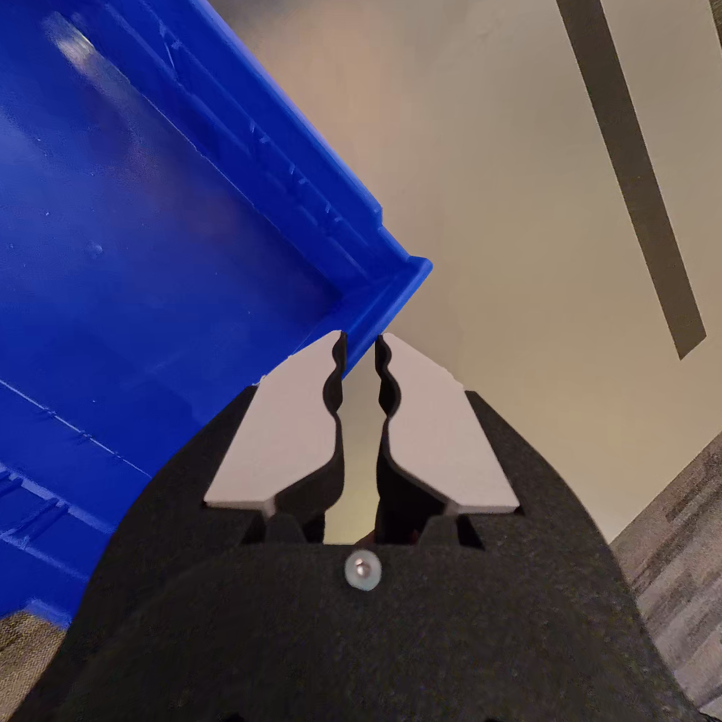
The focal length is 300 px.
Question: So which is further, the surface at (x=488, y=278) or the surface at (x=343, y=301)? Use a full sentence.
Answer: Looking at the surface at (x=488, y=278) and the surface at (x=343, y=301), the one further back is the surface at (x=488, y=278).

Question: Estimate the distance from the camera to the surface at (x=545, y=416). Answer in cm. Use a full sentence.
Answer: In camera coordinates, the surface at (x=545, y=416) has a depth of 29.3 cm.

Question: Is the surface at (x=200, y=26) nearer to the point the photo was taken from than the surface at (x=200, y=359)? (yes/no)
Answer: Yes.

